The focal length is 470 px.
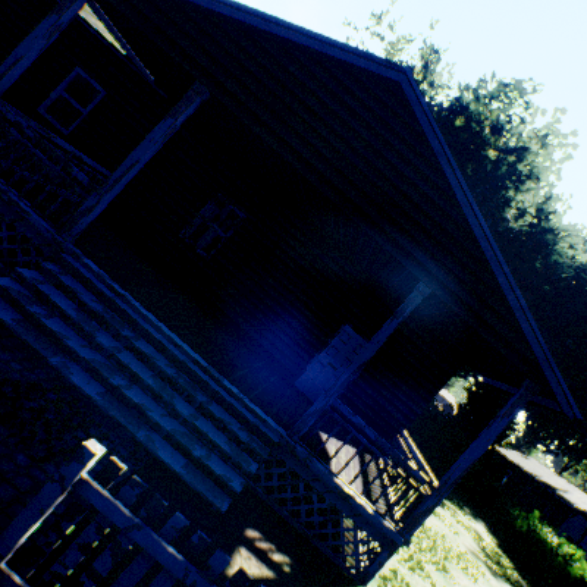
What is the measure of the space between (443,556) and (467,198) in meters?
10.6

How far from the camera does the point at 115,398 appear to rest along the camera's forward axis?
6.93m

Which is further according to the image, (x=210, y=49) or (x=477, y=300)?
(x=210, y=49)

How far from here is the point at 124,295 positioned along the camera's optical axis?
318 inches

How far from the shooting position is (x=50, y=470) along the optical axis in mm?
5027

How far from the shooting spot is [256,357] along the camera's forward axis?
12.2 metres

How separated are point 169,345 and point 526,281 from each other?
122 ft

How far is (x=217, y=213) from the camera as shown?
20.0m

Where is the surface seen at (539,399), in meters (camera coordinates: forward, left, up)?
(7.83, -4.45, -1.92)

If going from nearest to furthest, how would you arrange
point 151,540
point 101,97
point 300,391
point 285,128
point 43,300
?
point 151,540, point 285,128, point 43,300, point 300,391, point 101,97

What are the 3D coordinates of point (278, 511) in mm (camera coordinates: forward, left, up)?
(7747, 216, -3647)

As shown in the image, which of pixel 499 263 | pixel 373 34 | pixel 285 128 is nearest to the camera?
pixel 499 263

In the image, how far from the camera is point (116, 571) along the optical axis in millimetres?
4411

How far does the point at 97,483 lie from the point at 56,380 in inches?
145

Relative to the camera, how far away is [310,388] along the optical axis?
12.7 metres

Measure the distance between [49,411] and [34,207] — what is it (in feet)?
13.4

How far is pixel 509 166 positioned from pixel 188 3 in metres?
41.7

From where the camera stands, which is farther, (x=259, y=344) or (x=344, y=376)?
(x=259, y=344)

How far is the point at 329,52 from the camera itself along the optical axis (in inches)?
299

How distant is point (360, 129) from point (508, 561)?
2059 cm

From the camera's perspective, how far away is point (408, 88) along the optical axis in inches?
292

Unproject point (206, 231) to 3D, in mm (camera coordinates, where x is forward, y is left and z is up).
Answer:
(20398, 3432, 2524)

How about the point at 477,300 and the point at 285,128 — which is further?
the point at 285,128
